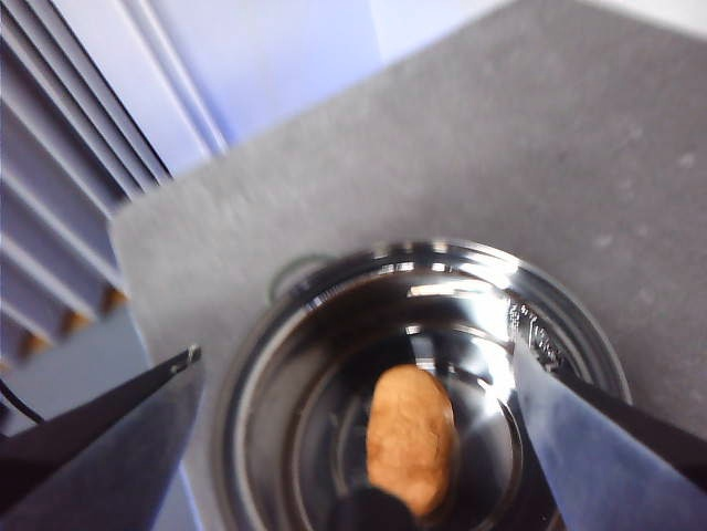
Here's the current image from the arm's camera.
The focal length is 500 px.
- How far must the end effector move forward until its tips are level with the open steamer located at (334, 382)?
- That'd be 212 mm.
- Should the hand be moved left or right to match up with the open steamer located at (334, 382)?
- left
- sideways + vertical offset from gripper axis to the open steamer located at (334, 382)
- Move 21 mm to the left and 153 mm down.
